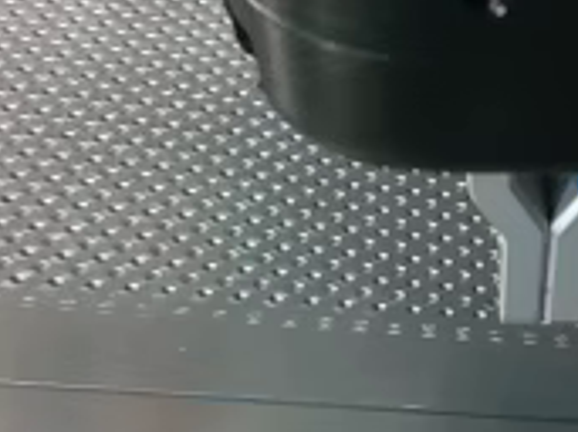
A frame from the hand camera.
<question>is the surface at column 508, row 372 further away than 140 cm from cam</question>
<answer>nope</answer>
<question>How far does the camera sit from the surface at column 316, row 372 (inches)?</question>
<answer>Along the camera's viewing axis, the surface at column 316, row 372 is 22.2 in out.</answer>
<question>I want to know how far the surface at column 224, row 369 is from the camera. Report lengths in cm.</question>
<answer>The depth of the surface at column 224, row 369 is 56.4 cm.</answer>
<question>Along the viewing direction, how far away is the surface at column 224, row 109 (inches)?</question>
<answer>The camera sees the surface at column 224, row 109 at a depth of 28.1 in.</answer>
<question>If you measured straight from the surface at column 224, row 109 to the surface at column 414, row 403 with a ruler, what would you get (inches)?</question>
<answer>The surface at column 224, row 109 and the surface at column 414, row 403 are 10.3 in apart.</answer>
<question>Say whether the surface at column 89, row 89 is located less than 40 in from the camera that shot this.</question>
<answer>yep</answer>
